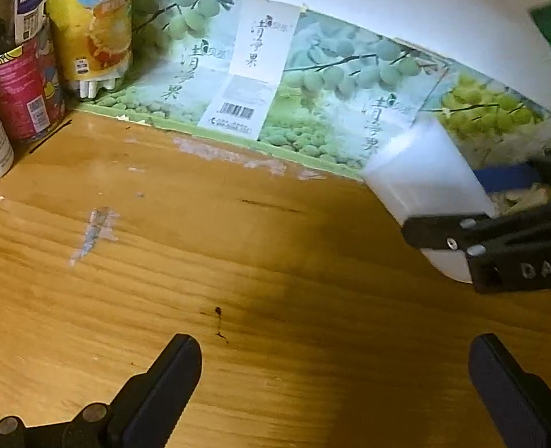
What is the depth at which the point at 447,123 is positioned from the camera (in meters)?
0.358

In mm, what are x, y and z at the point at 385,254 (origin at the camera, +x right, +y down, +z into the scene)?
(89, 24, 273)

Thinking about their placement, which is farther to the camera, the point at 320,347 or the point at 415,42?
the point at 415,42

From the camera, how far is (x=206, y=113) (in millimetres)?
323

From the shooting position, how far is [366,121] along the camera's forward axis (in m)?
0.360

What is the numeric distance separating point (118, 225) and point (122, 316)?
6.9 centimetres

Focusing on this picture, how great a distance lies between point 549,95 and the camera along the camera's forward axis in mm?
282

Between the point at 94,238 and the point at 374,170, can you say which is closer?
the point at 374,170

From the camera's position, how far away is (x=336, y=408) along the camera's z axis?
201mm

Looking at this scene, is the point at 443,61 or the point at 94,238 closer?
the point at 94,238

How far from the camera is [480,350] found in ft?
0.294

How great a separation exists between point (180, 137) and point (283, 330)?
18.9cm

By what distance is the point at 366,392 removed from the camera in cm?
21.0

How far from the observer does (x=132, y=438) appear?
0.066 metres

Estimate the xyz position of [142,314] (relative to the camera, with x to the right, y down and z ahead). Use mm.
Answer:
(-89, 57, 214)

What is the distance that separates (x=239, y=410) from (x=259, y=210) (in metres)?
0.148

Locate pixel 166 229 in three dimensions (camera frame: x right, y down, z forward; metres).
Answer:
(-0.081, 0.004, 0.251)

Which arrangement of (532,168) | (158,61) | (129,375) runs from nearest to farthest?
(532,168) → (129,375) → (158,61)

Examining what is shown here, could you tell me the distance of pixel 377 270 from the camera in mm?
263

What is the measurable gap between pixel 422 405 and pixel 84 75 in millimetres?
398

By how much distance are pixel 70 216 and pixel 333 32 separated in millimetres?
283

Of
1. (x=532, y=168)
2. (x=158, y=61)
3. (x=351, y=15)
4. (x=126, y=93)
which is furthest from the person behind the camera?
(x=158, y=61)

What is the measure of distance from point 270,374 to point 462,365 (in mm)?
151
